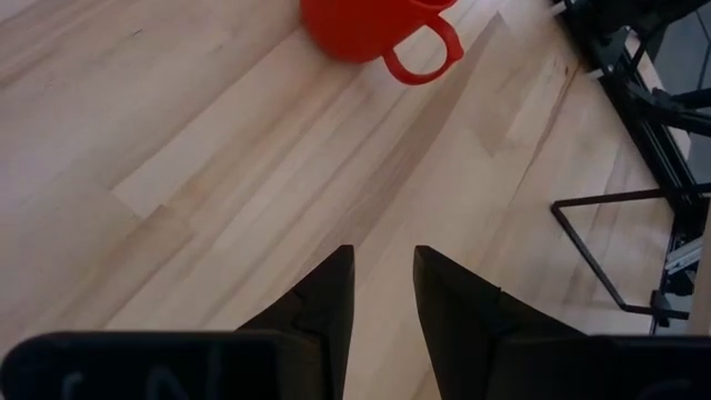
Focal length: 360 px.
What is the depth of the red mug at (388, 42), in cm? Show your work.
Actual size ~ 10.4 cm
Edge pixels: (317, 42), (459, 42)
Size in pixels = 459 - 317 = 142 px
Depth = focal length * actual size / size in pixels = 360 * 10.4 / 142 = 26.4 cm
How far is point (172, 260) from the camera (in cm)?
20.8
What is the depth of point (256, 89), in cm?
24.7
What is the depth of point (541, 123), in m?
0.43
